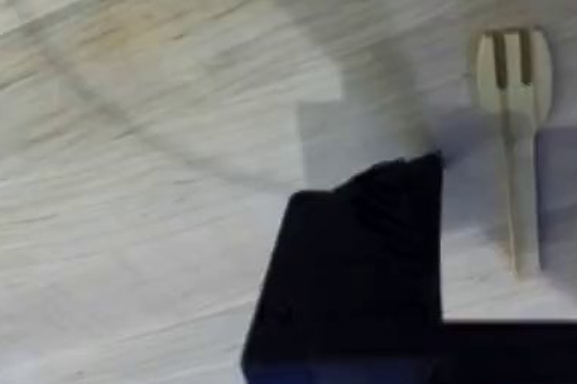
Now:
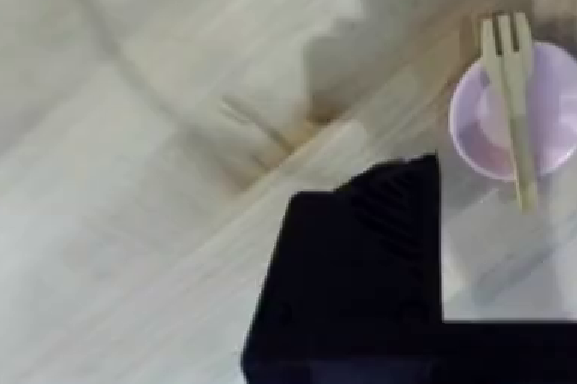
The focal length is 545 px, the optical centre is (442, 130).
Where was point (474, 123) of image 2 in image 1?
out of view
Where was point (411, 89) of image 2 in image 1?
out of view
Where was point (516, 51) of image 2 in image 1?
moved
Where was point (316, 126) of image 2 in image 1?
out of view
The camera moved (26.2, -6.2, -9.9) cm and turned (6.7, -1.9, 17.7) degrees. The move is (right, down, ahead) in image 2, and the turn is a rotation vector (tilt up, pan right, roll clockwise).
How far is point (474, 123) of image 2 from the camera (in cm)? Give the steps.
Same point in image 1: out of view, so can't triangulate
Depth by eye ≈ 29.7 cm
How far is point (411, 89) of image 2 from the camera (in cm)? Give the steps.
Same point in image 1: out of view, so can't triangulate
Depth by eye ≈ 29.0 cm
